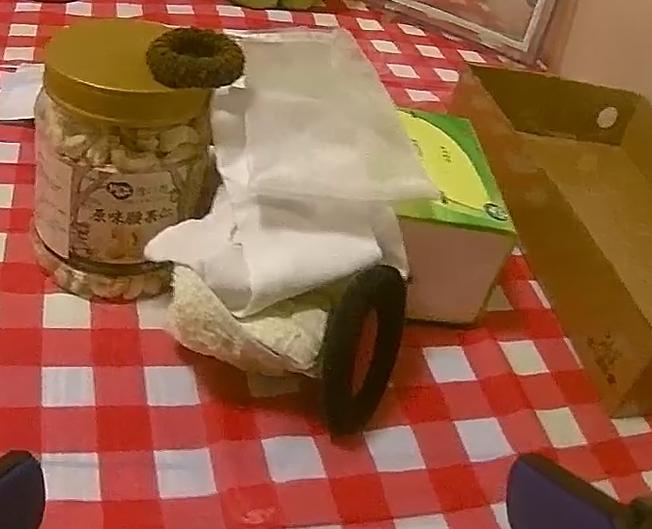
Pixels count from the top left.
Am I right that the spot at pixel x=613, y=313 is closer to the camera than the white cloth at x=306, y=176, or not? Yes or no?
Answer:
no
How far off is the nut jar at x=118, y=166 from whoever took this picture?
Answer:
34.8 cm
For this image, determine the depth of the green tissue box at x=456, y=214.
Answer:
39.0 cm
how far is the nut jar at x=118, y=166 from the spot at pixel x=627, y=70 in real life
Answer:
58.2 cm
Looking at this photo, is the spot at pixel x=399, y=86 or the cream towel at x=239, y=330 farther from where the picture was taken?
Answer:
the spot at pixel x=399, y=86
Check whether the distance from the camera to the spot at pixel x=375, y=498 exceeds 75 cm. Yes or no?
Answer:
no
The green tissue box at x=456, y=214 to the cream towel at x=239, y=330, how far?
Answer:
14.0 cm
